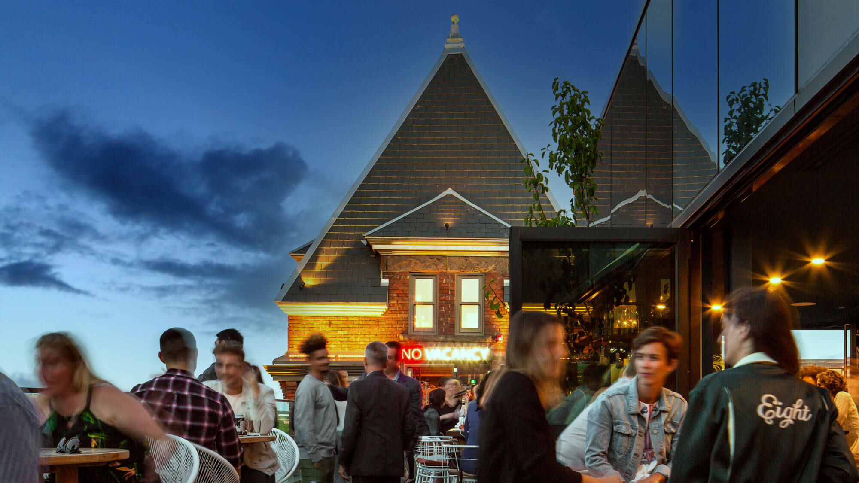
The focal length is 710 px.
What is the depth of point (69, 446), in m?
3.523
